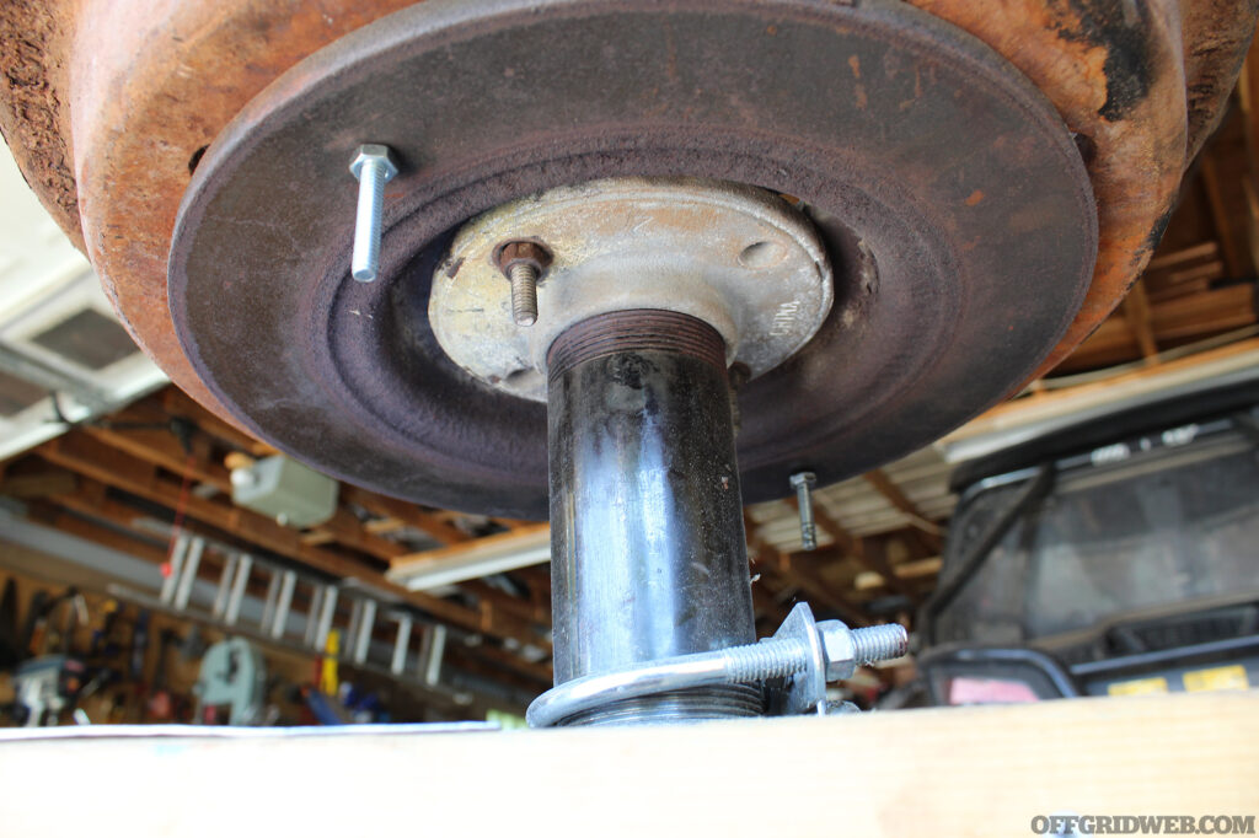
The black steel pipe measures 65 mm across.
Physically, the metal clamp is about 119 mm in length.
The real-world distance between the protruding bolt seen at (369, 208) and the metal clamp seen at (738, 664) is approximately 174 mm.
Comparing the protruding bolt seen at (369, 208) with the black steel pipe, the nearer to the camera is the protruding bolt.
